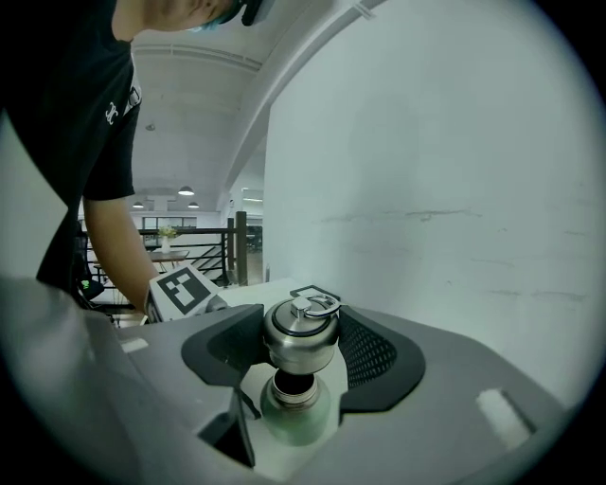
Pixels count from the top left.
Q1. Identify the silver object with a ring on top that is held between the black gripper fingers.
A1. It is a metal bottle lid with a carrying ring.

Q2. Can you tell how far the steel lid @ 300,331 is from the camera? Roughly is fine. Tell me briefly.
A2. Maybe 79 mm.

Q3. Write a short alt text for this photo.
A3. A fisheye view of a gripper with black fingers holding a metal lid above a pale green bottle, with a person in a dark shirt at the left.

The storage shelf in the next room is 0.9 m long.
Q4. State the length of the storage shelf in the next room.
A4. The storage shelf in the next room is 0.9 m long.

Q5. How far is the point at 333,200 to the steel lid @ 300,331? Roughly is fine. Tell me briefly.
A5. Just about 455 mm.

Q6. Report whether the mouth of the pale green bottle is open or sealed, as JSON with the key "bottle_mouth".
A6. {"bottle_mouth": "open"}

